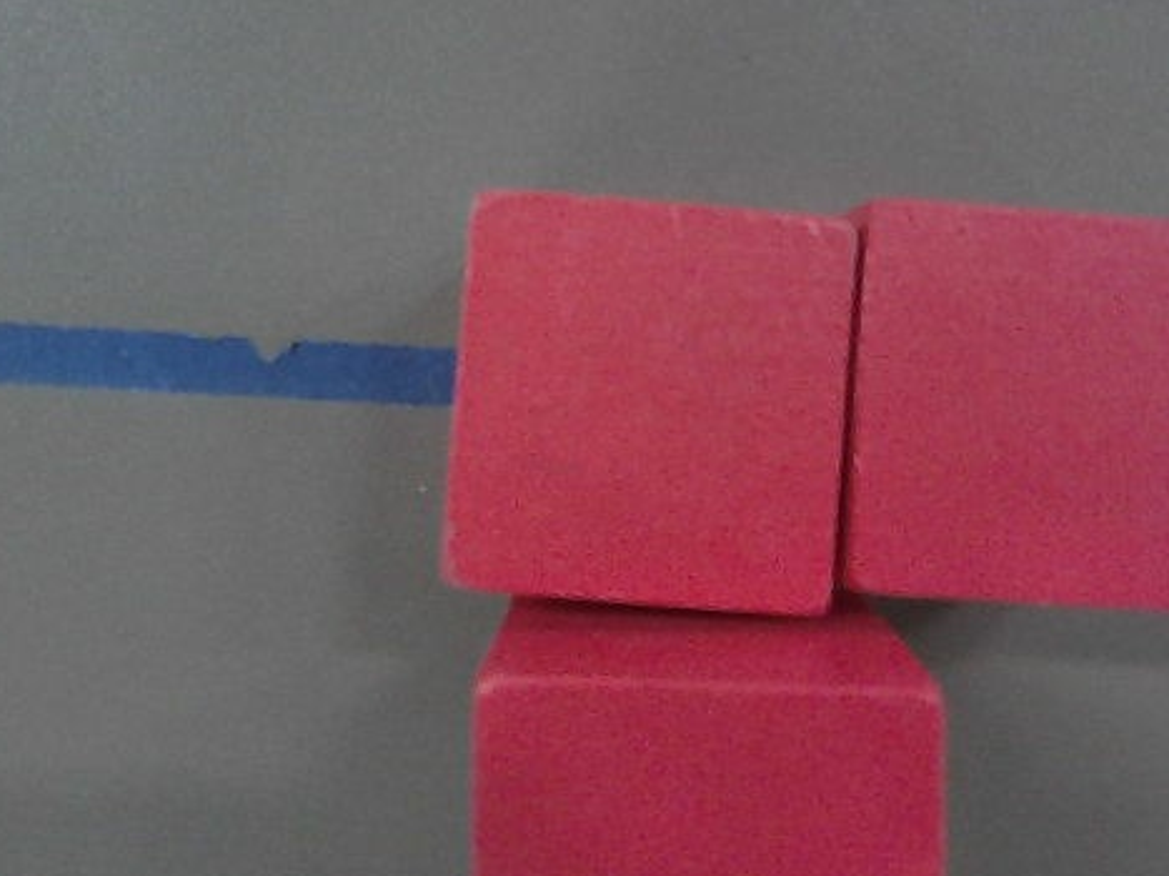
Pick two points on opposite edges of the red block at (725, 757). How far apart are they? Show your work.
Real size ≈ 5.2 cm
Edge pixels: (476, 757), (942, 757)
Apparent size = 942 − 476 = 466 px
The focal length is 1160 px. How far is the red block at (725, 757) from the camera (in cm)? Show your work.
Distance from the camera = focal length × real size / apparent size = 1160 × 5.2 / 466 = 12.9 cm
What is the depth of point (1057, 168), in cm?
20.1
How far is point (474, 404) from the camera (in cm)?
14.7
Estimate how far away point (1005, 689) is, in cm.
19.7
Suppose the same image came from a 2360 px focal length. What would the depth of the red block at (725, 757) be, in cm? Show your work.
Distance from the camera = focal length × real size / apparent size = 2360 × 5.2 / 466 = 26.3 cm
